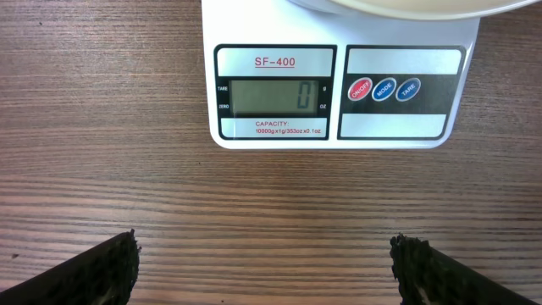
Estimate the sideways and vertical offset of the scale located at 328,80 from the gripper's line of sight. (in millimetres)

right: 33 / up: 40

How far ahead of the fingertips is the scale located at 328,80, measured along the gripper's pointing direction? (in millimetres)

90

If the gripper were to line up with the TARE button located at 409,89, would it shift left or right?

right

up/down in my cam frame to face the TARE button located at 409,89

up

